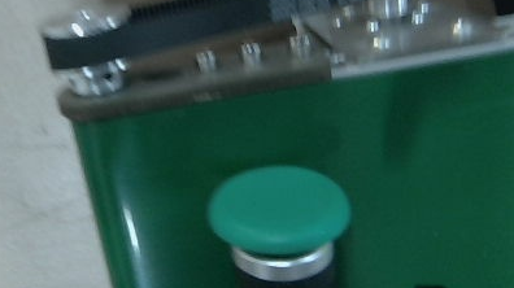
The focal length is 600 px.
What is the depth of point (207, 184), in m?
0.185
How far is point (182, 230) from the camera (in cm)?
18.9
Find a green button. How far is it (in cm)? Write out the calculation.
Location: (269, 210)
Endpoints: (209, 210), (349, 210)
Apparent size = 349 - 209 = 140 px
Real size ≈ 4.2 cm
Depth = focal length * real size / apparent size = 600 * 4.2 / 140 = 18.0 cm
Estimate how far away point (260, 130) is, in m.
0.180
